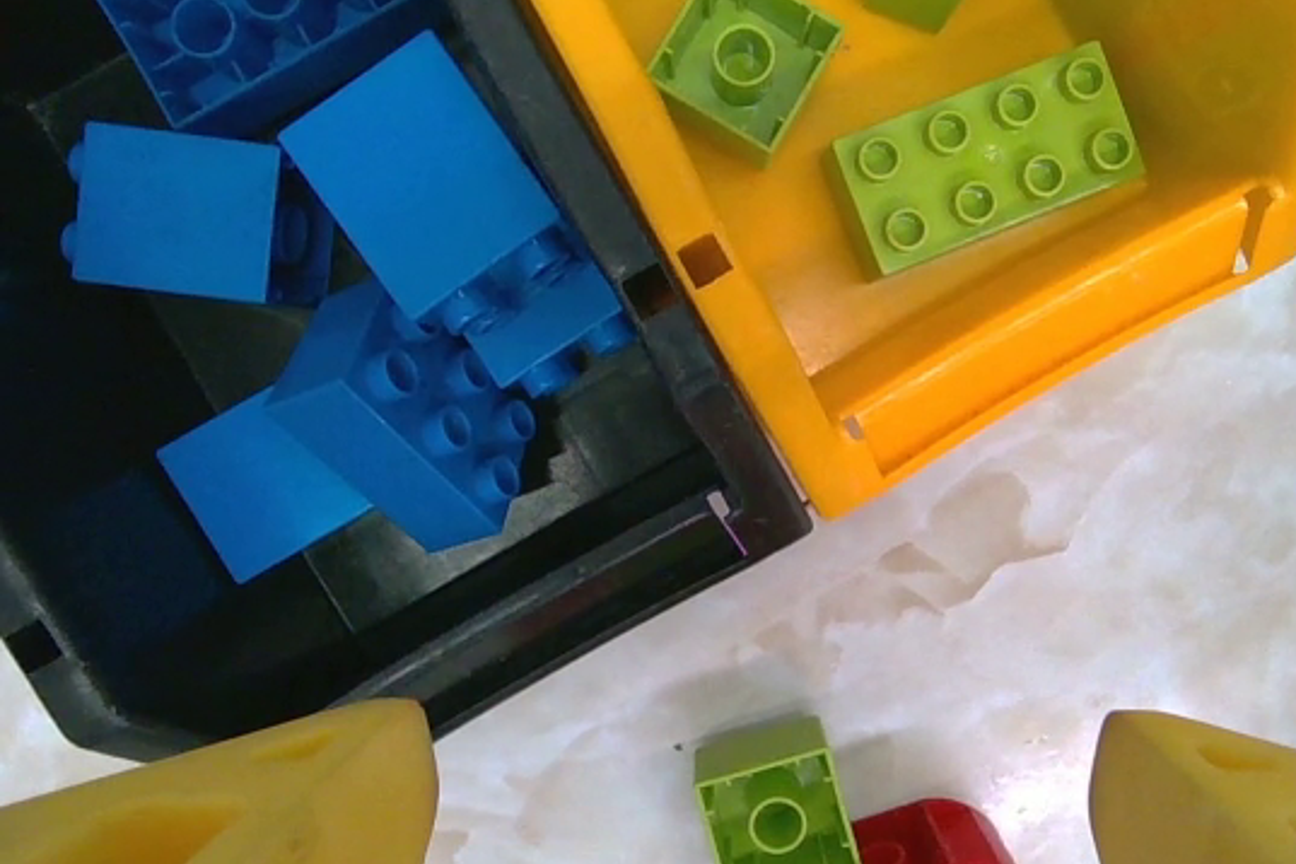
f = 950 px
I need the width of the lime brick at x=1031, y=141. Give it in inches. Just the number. 1.2
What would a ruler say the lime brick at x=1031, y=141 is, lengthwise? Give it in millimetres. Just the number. 66
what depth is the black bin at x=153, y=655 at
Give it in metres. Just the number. 0.161
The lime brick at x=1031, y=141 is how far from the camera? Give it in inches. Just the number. 8.1
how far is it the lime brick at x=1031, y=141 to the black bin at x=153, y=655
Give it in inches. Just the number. 7.8
